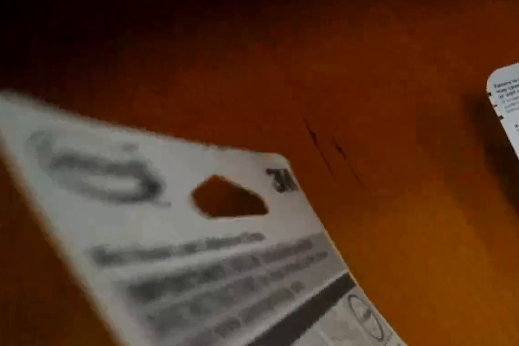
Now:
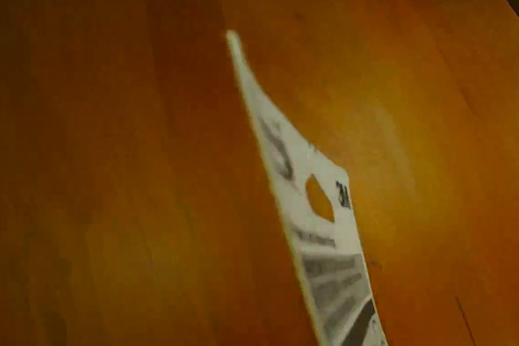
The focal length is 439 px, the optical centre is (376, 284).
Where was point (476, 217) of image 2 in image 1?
out of view
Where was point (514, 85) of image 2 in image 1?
out of view
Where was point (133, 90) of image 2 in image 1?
out of view
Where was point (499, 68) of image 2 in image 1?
out of view
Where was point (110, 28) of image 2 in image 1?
out of view
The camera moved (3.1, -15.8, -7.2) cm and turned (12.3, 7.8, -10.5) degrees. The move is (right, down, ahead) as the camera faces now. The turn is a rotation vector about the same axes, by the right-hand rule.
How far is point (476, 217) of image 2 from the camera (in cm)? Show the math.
Match in image 1: out of view, so can't triangulate
Depth by eye: about 25.6 cm
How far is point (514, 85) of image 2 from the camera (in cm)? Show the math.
Match in image 1: out of view, so can't triangulate
Depth by eye: about 34.0 cm
